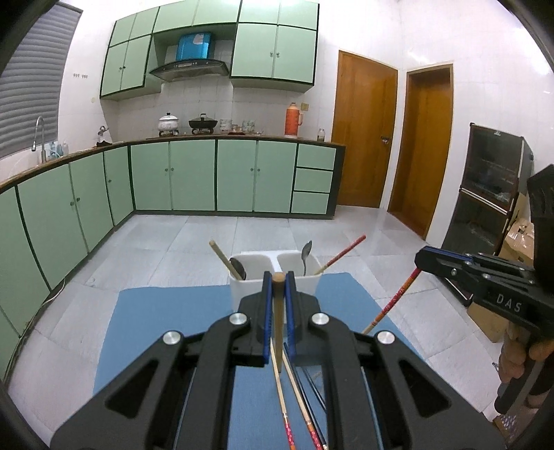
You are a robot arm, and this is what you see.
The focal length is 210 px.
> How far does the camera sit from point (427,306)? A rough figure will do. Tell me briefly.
Point (427,306) appears at a camera distance of 106 cm.
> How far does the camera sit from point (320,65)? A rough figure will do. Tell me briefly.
Point (320,65) appears at a camera distance of 194 cm.
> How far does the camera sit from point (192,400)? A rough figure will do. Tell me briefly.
Point (192,400) appears at a camera distance of 4 cm.
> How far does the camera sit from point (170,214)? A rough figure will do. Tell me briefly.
Point (170,214) appears at a camera distance of 201 cm.
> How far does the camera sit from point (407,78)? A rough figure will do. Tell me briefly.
Point (407,78) appears at a camera distance of 190 cm.
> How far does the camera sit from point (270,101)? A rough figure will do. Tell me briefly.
Point (270,101) appears at a camera distance of 211 cm.
